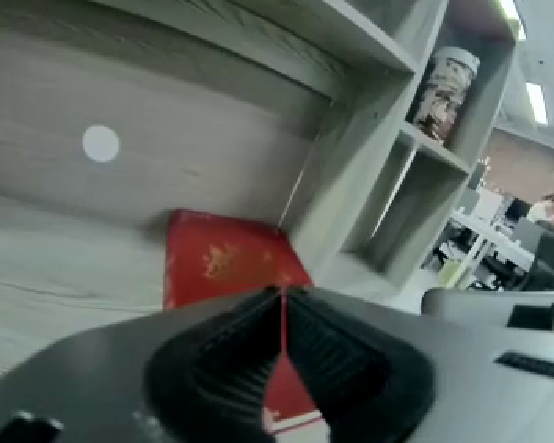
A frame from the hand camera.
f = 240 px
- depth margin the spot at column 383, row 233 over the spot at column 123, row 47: 30.6 centimetres
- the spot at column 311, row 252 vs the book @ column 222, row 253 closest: the book @ column 222, row 253
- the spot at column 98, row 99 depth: 22.2 centimetres
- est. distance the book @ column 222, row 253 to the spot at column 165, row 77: 22.2 centimetres
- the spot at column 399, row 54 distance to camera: 17.9 centimetres
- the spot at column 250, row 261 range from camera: 29.0 centimetres
